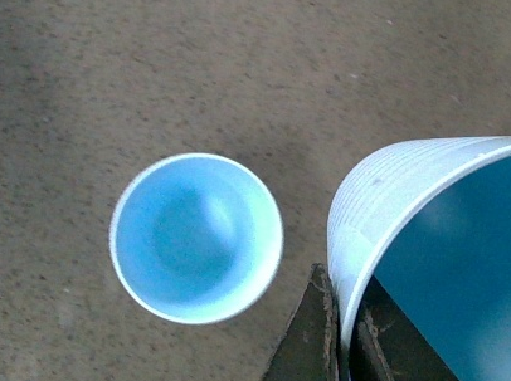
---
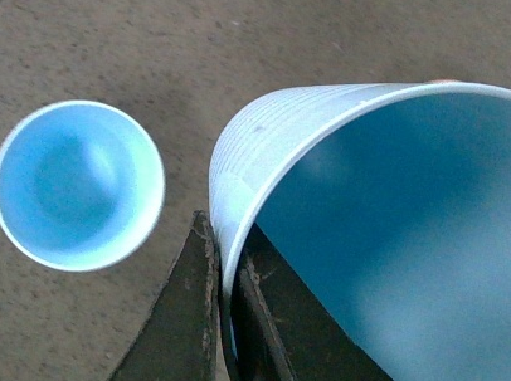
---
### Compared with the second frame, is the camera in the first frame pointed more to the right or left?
Left.

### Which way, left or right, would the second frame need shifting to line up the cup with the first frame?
Right.

